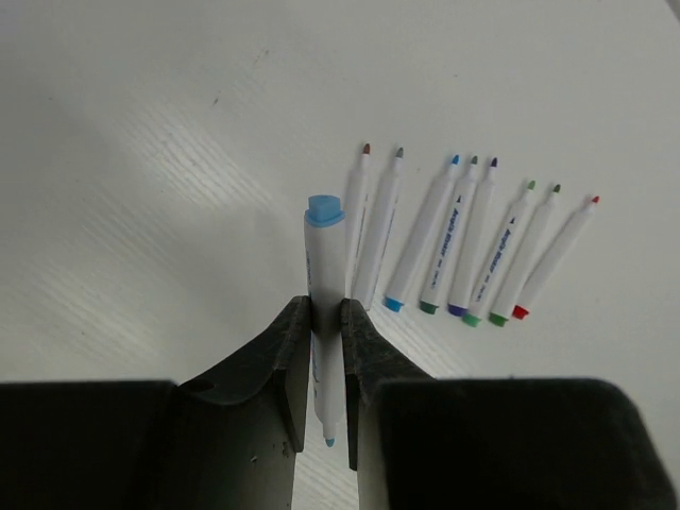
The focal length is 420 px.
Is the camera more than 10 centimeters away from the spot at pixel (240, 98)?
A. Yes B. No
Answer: A.
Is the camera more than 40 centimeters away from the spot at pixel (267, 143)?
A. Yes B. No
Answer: B.
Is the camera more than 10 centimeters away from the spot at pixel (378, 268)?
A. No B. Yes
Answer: B.
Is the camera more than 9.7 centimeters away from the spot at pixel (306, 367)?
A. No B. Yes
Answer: B.
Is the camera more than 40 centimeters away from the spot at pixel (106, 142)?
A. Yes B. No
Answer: B.
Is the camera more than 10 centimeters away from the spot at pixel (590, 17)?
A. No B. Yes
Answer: B.
